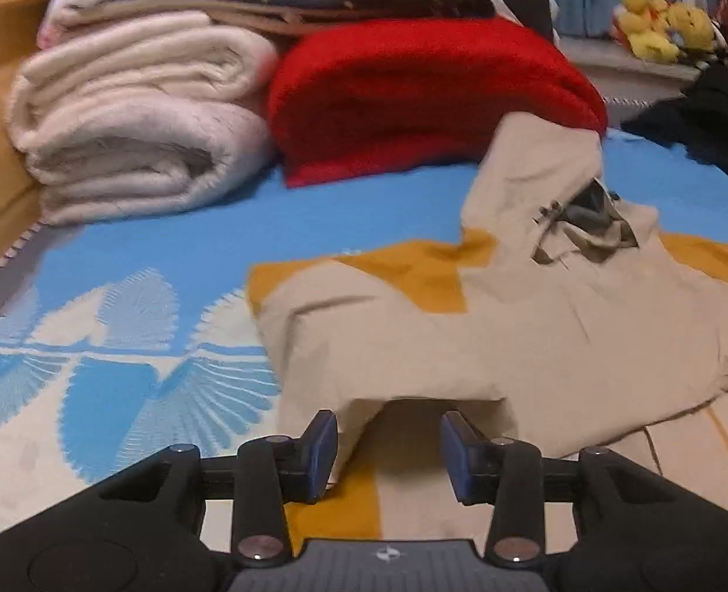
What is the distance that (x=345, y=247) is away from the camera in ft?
1.806

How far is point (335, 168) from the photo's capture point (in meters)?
0.717

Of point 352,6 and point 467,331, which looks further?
point 352,6

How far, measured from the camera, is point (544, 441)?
28.4cm

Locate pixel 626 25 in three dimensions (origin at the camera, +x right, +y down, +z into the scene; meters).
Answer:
(0.827, -0.896, 1.017)

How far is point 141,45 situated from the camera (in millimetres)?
618

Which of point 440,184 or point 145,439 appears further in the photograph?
point 440,184

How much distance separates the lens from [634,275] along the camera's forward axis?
408 mm

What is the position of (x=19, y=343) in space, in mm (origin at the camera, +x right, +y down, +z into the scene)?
(-508, 61, 487)

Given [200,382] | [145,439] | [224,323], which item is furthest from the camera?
[224,323]

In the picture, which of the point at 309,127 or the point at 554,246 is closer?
the point at 554,246

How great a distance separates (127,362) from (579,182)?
605 mm

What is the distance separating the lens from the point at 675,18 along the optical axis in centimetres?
90.5

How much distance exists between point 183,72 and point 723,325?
33.89 inches

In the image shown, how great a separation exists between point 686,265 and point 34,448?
2.507ft

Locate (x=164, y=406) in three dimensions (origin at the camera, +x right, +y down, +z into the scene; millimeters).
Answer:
(-194, 104, 380)

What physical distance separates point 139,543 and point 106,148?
83.4 centimetres

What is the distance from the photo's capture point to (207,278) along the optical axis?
54.1 cm

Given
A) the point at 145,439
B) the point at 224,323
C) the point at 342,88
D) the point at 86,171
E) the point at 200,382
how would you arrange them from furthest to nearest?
1. the point at 86,171
2. the point at 342,88
3. the point at 224,323
4. the point at 200,382
5. the point at 145,439

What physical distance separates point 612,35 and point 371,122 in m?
1.442

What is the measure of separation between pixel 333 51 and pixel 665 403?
637mm

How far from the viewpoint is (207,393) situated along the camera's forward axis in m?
0.387

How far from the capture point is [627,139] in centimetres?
78.5
